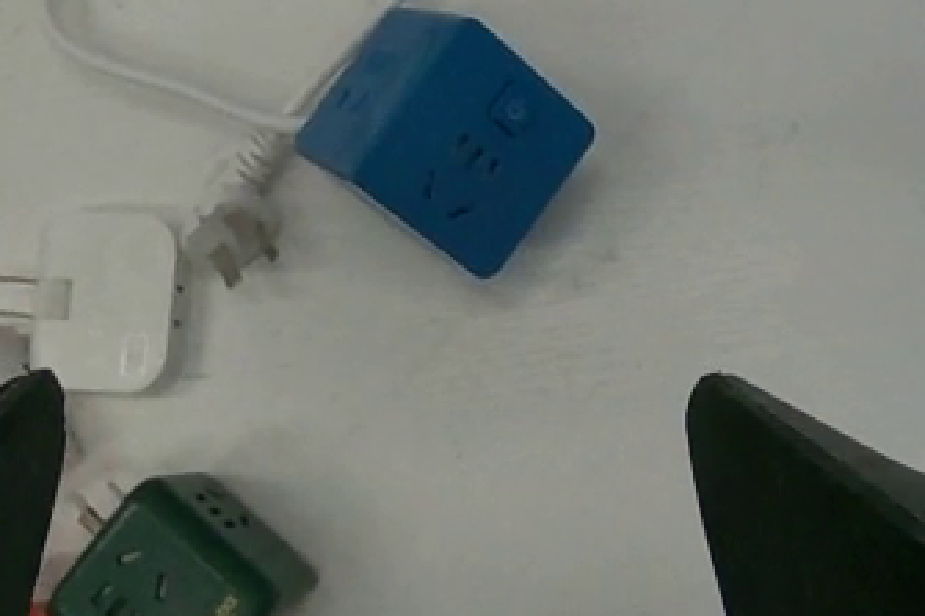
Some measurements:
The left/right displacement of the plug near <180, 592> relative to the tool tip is 5.9 centimeters to the left.
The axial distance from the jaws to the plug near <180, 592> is 5.1 centimeters.
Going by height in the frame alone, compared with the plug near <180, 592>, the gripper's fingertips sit higher.
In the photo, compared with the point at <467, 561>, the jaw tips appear higher.
